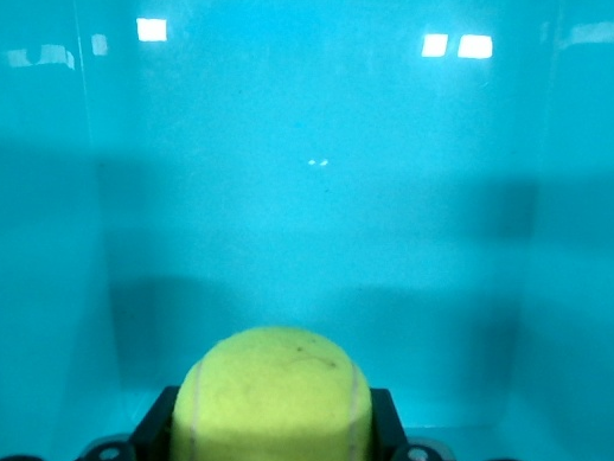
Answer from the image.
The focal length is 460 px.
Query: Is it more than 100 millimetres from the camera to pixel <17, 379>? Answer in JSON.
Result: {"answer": true}
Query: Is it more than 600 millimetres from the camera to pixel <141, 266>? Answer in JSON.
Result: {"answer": false}
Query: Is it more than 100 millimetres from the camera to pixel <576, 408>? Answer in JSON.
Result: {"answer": true}
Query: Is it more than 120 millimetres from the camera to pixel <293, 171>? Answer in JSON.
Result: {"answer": true}
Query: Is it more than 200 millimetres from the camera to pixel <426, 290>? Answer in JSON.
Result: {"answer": true}
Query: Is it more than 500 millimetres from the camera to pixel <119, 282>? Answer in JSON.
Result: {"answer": false}
